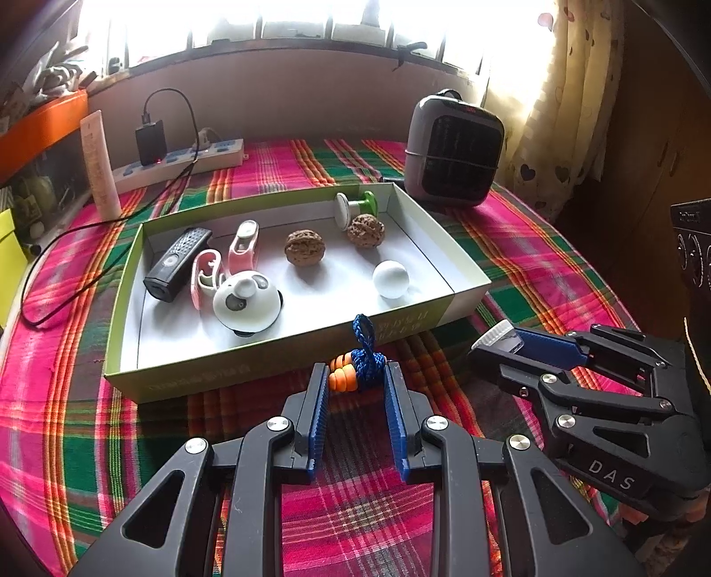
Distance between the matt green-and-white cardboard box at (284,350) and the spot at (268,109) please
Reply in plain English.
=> My estimate is 513 millimeters.
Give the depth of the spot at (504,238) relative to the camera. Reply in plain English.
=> It's 288 millimeters away.
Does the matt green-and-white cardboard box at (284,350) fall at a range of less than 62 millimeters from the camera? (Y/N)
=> N
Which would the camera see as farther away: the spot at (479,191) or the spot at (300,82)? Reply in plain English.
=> Farther: the spot at (300,82)
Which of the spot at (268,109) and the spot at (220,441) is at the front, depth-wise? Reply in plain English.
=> The spot at (220,441), it seems.
